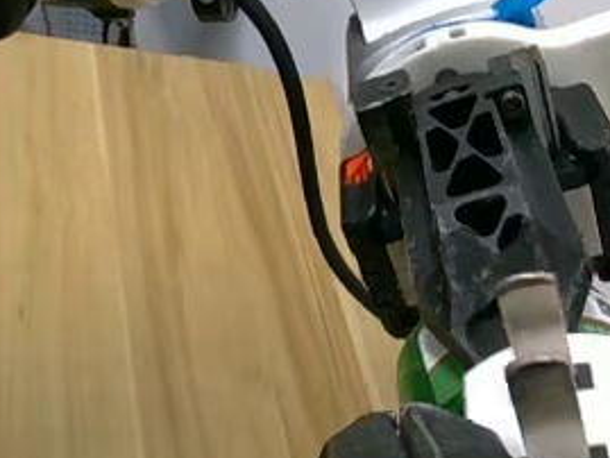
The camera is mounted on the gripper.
From where the camera stands, is the metal plug prong at (549, 393) or the surface at (21, 209) closer?

The metal plug prong at (549, 393)

how far apart the metal plug prong at (549, 393) and the surface at (466, 300)

About 4.5 cm

Length of the straight line joining the surface at (246, 227) and the surface at (21, 209)?

About 14.0 cm

